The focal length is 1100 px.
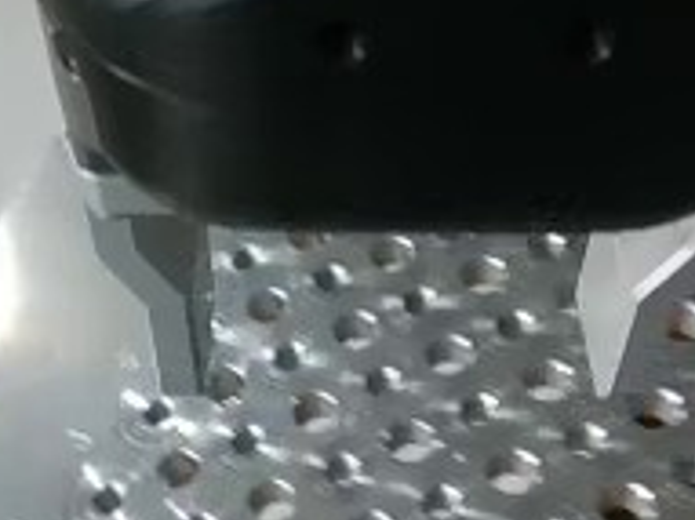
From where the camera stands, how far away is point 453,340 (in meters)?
0.217

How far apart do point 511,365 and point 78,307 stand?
3.67 inches

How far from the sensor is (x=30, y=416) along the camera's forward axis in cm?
22.2

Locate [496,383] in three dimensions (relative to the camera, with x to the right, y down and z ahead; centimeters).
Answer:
(2.8, 2.4, 21.0)

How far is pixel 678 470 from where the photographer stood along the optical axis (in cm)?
19.5

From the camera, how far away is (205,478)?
8.23 inches

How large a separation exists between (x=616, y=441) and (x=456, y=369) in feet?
0.110

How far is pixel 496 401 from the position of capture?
0.208 meters

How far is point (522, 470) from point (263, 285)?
0.067 m

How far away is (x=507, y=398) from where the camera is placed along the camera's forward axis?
20.8 centimetres

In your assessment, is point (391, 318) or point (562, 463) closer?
point (562, 463)

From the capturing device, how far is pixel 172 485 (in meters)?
0.209

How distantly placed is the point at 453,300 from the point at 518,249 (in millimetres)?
18

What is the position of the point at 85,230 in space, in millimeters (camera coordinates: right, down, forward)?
(-59, -7, 248)

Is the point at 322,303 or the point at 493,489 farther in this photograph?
the point at 322,303

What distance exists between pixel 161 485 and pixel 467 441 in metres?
0.059

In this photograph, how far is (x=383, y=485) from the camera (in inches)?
7.95

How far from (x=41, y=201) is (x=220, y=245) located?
0.155 ft

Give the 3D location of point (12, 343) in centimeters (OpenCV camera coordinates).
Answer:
(-7.1, 1.8, 23.3)

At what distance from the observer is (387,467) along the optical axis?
0.669 ft
